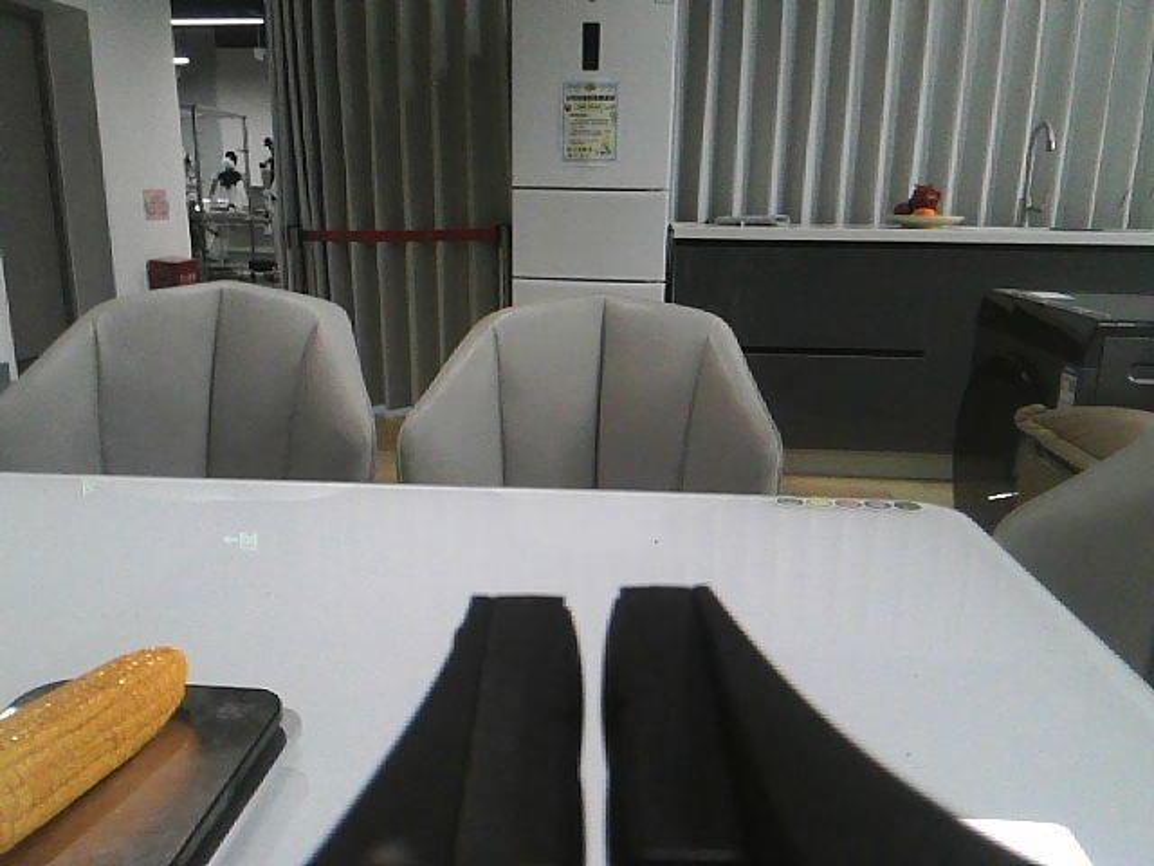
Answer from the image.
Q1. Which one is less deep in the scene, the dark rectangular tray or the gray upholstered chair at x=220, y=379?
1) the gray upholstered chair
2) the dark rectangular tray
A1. 2

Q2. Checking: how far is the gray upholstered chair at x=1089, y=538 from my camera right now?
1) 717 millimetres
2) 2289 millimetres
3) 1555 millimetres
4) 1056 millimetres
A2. 1

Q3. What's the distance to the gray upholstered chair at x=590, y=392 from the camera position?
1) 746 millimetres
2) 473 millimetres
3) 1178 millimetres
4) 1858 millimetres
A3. 3

